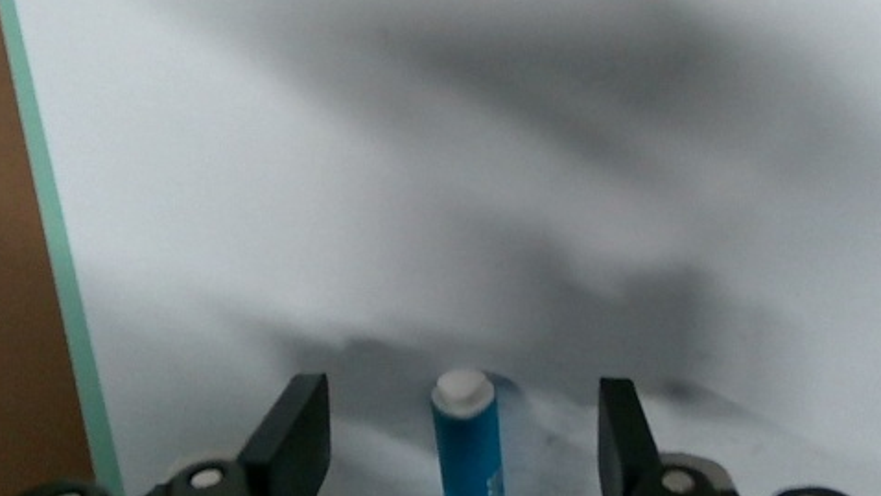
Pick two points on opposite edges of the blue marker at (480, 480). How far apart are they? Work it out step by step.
Physical span ≈ 1.5 cm
Endpoints: (443, 486), (503, 478)
Span in the image = √((503 - 443)² + (486 - 478)²) = 61 px
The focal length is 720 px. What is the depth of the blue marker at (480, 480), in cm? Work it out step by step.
Distance = focal length × physical span / span in the image = 720 × 1.5 / 61 = 17.7 cm
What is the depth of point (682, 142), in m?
0.156
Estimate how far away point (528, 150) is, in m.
0.160
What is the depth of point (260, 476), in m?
0.118
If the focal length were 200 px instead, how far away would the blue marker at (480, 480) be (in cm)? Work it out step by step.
Distance = focal length × physical span / span in the image = 200 × 1.5 / 61 = 4.9 cm
